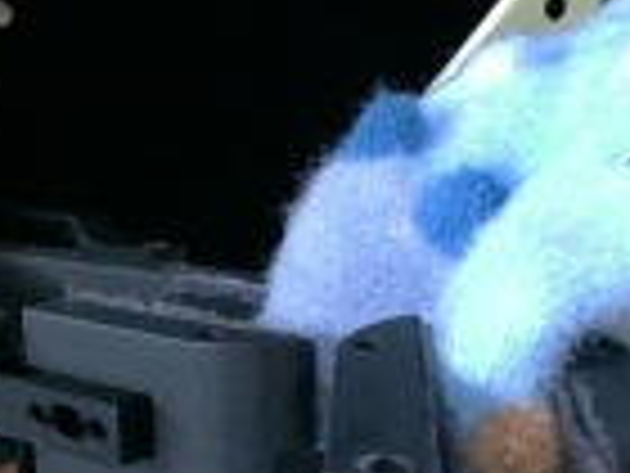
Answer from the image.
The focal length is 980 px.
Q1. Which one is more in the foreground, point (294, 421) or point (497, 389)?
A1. Point (497, 389).

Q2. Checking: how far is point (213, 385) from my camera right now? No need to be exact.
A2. 11 cm.

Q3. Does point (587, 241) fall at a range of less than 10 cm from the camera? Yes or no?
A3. Yes.

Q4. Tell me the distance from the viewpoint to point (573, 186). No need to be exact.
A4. 9 cm.

